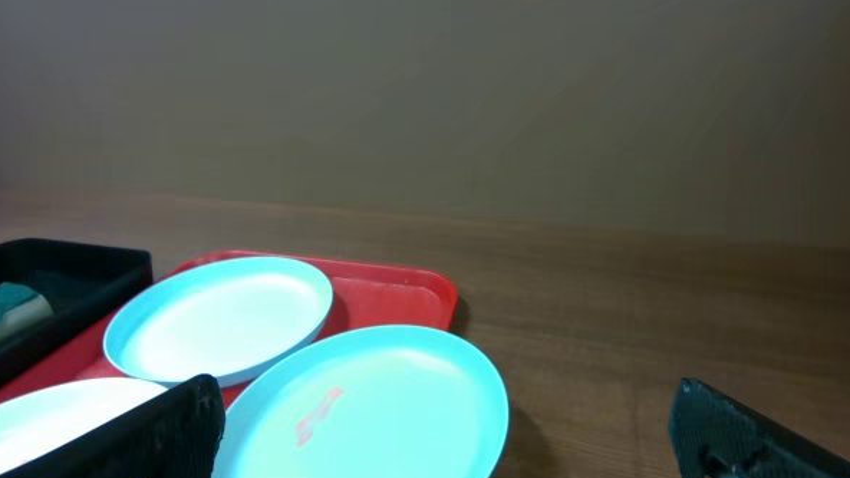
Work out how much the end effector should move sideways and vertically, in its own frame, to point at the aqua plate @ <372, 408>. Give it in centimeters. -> left by 5 cm and down by 18 cm
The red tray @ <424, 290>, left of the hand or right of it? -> left
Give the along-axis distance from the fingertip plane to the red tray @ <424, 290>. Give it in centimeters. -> 33 cm
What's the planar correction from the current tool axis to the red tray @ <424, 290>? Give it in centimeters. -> left by 2 cm and down by 18 cm
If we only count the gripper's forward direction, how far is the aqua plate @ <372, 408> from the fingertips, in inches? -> 7 in
